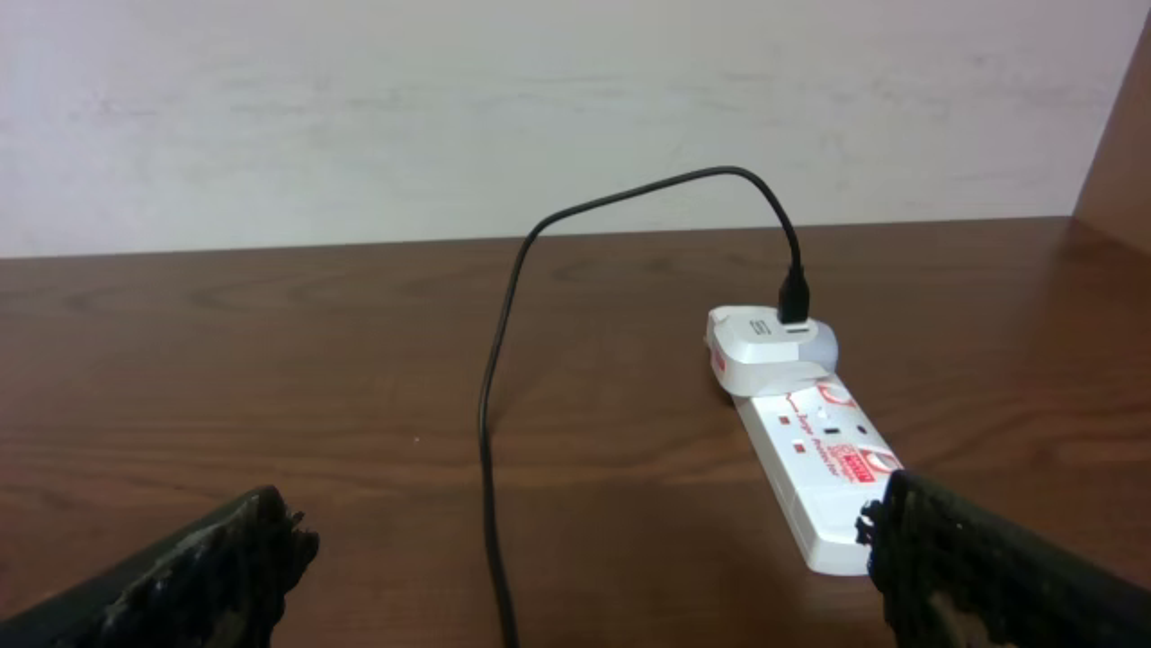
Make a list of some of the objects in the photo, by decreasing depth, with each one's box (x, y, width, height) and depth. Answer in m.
1. black USB cable: [478, 166, 331, 482]; 0.340 m
2. white power strip: [707, 306, 194, 270]; 0.299 m

